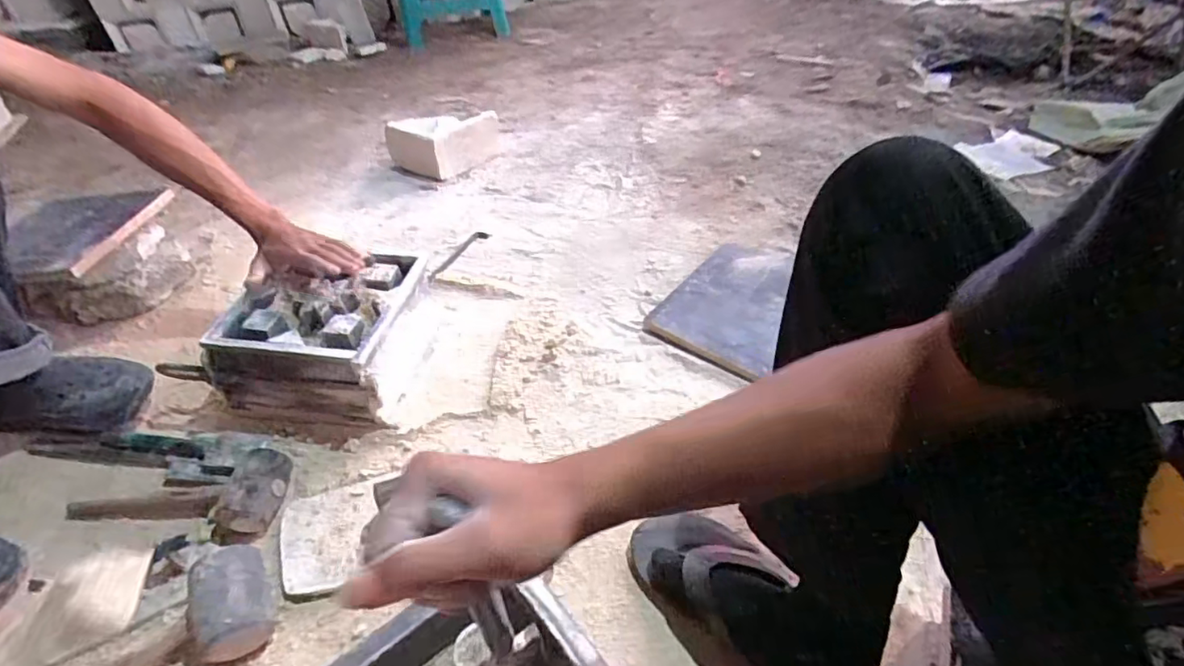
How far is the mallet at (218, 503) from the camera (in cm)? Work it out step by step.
Opposite edges: (65, 518), (286, 453)
Actual size ≈ 26.7 cm
Size in pixels = sqrt((286 - 65)^2 + (518 - 453)^2) = 230 px
Focal length ≈ 590 px
Depth = focal length * actual size / size in pixels = 590 * 26.7 / 230 = 68.5 cm
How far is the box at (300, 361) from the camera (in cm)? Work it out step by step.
Opposite edges: (210, 384), (427, 258)
Actual size ≈ 34.8 cm
Size in pixels = sqrt((427 - 210)^2 + (384 - 258)^2) = 251 px
Depth = focal length * actual size / size in pixels = 590 * 34.8 / 251 = 81.8 cm
